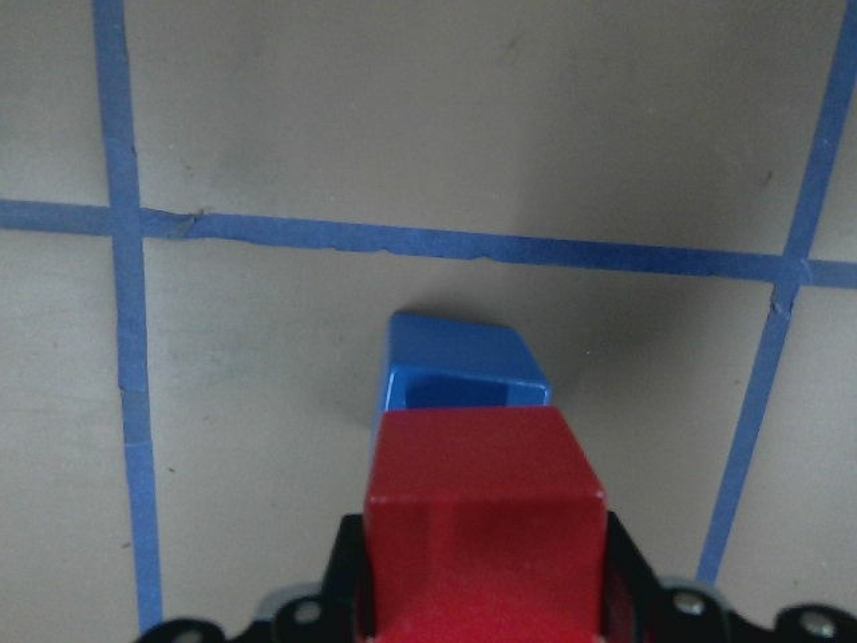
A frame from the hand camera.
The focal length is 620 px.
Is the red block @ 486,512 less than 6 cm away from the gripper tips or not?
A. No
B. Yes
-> B
